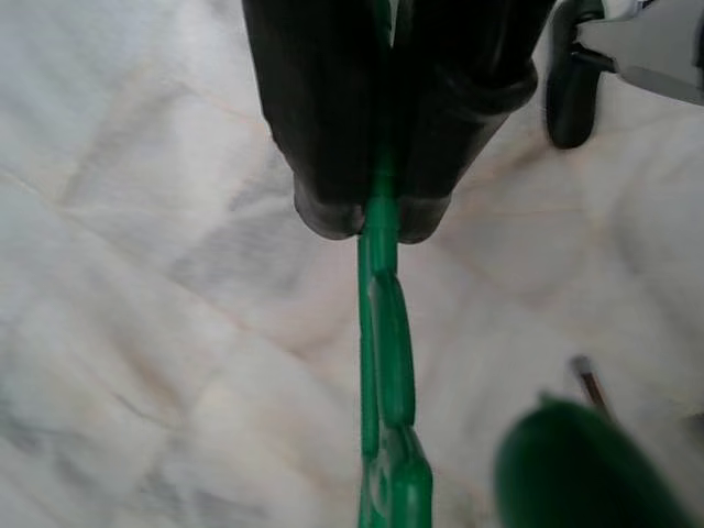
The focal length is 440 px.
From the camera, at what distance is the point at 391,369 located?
64 mm

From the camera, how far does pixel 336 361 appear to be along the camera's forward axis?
64.8cm

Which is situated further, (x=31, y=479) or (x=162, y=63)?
(x=31, y=479)

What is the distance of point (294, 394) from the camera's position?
2.159ft

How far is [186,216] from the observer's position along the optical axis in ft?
2.035

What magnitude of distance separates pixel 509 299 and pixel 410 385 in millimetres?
609

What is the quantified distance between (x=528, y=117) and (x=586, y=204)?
149 millimetres

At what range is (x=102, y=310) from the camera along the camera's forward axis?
2.129 feet

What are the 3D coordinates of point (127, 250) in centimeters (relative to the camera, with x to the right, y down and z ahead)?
(-32.6, -3.2, 63.0)

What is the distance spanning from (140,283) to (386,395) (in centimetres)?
65.6

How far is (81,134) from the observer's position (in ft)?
1.973

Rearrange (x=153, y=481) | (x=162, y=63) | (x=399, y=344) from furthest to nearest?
(x=153, y=481) > (x=162, y=63) > (x=399, y=344)

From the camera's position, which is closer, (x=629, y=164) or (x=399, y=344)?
(x=399, y=344)

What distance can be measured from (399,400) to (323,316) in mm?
579

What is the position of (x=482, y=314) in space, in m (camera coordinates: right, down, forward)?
(0.186, 0.060, 0.634)

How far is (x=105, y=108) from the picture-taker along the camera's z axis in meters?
0.595

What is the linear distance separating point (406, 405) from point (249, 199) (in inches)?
23.08

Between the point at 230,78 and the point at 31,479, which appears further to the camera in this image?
the point at 31,479

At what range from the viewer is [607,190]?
0.615m

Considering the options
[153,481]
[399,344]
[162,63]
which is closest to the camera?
[399,344]

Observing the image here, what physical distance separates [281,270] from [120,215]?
241 mm

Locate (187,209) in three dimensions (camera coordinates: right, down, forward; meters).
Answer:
(-0.234, -0.089, 0.619)

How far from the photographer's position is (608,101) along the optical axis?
59.6cm
